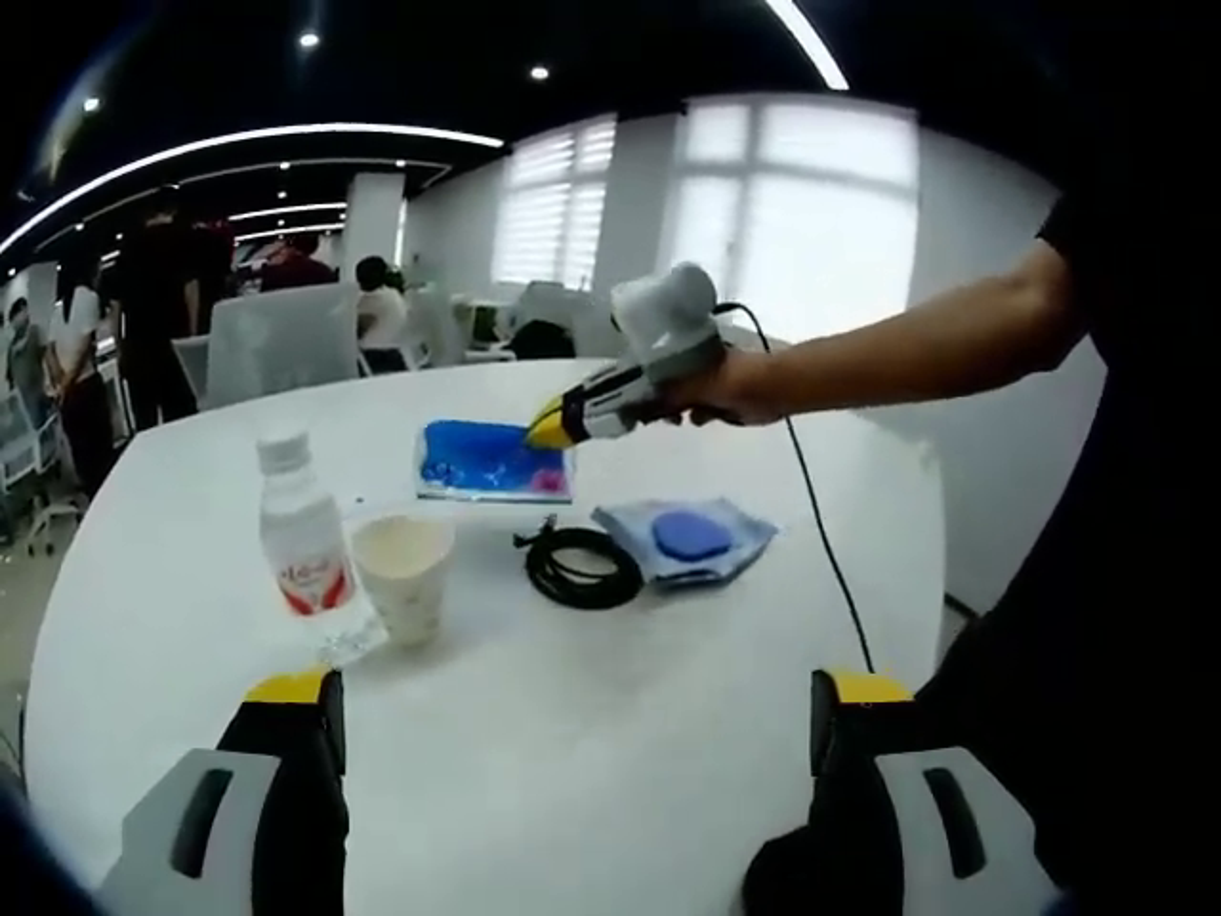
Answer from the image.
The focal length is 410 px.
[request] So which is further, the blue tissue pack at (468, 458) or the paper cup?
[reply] blue tissue pack
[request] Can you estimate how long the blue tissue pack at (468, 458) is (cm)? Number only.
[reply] 14.3
